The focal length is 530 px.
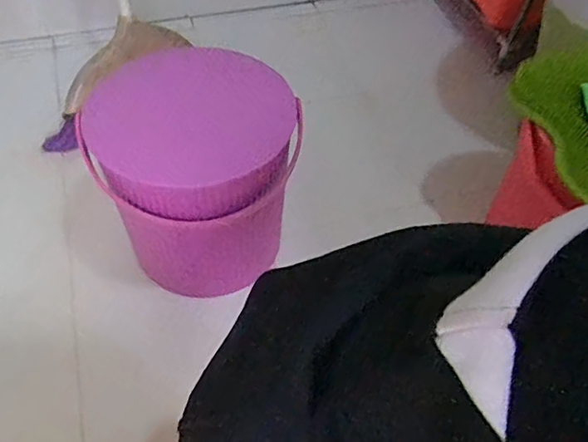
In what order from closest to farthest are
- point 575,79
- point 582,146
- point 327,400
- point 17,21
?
1. point 327,400
2. point 582,146
3. point 575,79
4. point 17,21

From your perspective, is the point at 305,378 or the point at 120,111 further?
the point at 120,111

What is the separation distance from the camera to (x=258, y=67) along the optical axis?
70.4cm

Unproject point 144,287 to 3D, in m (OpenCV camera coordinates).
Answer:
(-0.229, 0.103, 0.822)

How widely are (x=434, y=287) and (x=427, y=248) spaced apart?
0.022 m

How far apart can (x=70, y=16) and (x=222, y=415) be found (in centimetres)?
114.4

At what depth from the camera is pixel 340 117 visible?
130.8cm

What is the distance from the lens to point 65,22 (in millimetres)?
1186

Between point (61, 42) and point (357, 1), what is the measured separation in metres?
0.697

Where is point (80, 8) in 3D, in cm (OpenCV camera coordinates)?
(-46.5, -46.3, 116.7)

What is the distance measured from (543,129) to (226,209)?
39.3 centimetres

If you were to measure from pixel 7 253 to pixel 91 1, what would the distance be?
649mm

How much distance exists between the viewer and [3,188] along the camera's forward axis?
0.798m

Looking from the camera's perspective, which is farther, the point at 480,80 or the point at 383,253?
the point at 480,80

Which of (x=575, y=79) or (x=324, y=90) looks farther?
(x=324, y=90)

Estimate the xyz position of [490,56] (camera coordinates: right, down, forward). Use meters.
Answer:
(0.425, -0.357, 1.157)

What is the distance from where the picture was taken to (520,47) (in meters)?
1.113

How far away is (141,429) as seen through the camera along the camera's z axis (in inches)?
27.81

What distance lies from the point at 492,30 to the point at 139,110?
2.587 ft

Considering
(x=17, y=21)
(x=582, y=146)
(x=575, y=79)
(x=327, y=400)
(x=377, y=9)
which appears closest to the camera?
(x=327, y=400)

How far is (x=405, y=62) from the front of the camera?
1.319 meters

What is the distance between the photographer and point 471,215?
0.916 meters

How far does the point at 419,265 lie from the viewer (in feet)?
1.006
